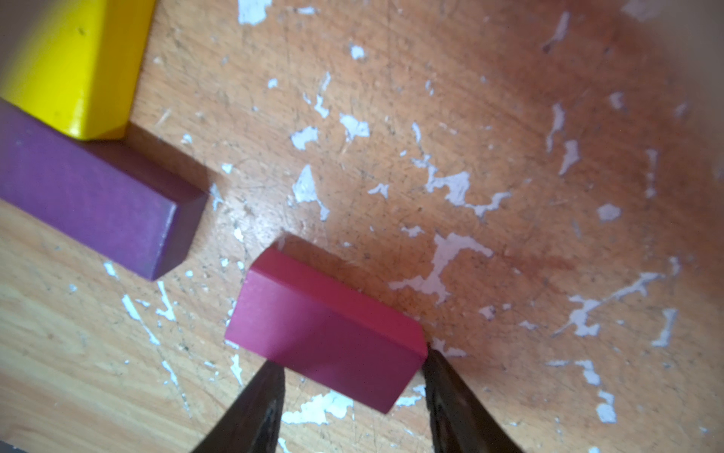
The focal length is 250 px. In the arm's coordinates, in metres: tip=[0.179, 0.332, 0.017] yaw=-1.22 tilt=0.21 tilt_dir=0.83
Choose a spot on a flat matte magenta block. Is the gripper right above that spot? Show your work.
Flat matte magenta block: at (324, 325)
Going straight down, the gripper lands at: (356, 367)
Gap right in the image ≈ -0.009 m
Gap up in the image ≈ 0.025 m
Image right, in the arm's axes = (cos(yaw), sin(yaw)) = (cos(-1.22), sin(-1.22)) = (0.344, -0.939)
Image up, in the arm's axes = (-sin(yaw), cos(yaw)) = (0.939, 0.344)
Move = gap right × image right + gap up × image up = -0.009 × (0.344, -0.939) + 0.025 × (0.939, 0.344) = (0.020, 0.017) m
Goal = tip + move = (0.179, 0.332) + (0.020, 0.017) = (0.199, 0.349) m
Length of the move = √(0.020² + 0.017²) = 0.026 m
Lined up (within 0.02 m)? 0.026 ≥ 0.02, so no
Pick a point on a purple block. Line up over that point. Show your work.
Purple block: at (89, 196)
Going straight down, the gripper lands at: (356, 367)
Gap right in the image ≈ -0.078 m
Gap up in the image ≈ 0.061 m
Image right, in the arm's axes = (cos(yaw), sin(yaw)) = (cos(-1.22), sin(-1.22)) = (0.344, -0.939)
Image up, in the arm's axes = (-sin(yaw), cos(yaw)) = (0.939, 0.344)
Move = gap right × image right + gap up × image up = -0.078 × (0.344, -0.939) + 0.061 × (0.939, 0.344) = (0.030, 0.094) m
Goal = tip + move = (0.179, 0.332) + (0.030, 0.094) = (0.209, 0.426) m
Length of the move = √(0.030² + 0.094²) = 0.099 m
Lined up to begin with (within 0.02 m)? 0.099 ≥ 0.02, so no
